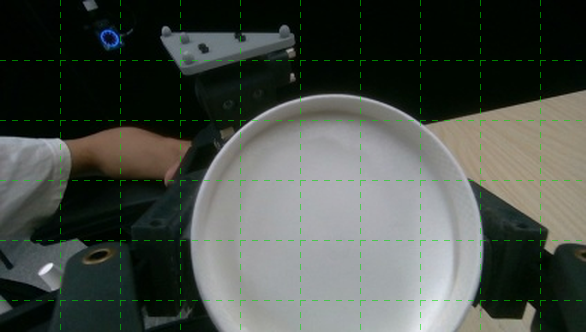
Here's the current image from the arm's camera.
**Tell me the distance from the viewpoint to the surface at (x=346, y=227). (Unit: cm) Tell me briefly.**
Roughly 7.3cm.

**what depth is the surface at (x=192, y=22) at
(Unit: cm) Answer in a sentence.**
It's roughly 94.0cm from the lens.

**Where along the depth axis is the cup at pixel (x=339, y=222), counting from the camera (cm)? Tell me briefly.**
Close to 7.3cm.

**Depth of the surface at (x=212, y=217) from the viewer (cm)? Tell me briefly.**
Roughly 6.7cm from the viewpoint.

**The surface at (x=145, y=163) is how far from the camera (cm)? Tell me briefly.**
Estimated at 36.0cm.

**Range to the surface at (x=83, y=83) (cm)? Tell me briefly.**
About 105.7cm from the camera.

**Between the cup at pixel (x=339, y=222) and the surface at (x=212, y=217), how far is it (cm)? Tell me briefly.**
Roughly 3.0cm.

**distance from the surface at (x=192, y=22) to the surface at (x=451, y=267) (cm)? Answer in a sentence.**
My estimate is 105.2cm.

